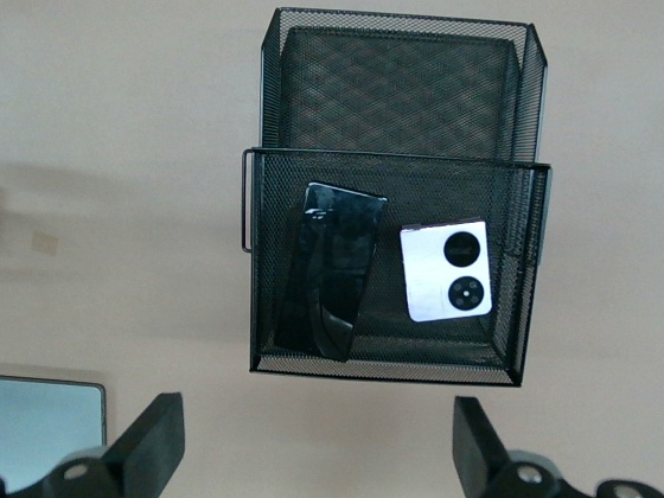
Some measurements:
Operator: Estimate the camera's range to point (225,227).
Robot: ~54.8 cm
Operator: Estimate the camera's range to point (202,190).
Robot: ~54.1 cm
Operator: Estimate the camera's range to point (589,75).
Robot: ~49.3 cm
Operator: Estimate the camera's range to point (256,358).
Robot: ~42.6 cm
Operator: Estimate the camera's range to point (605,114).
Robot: ~50.1 cm
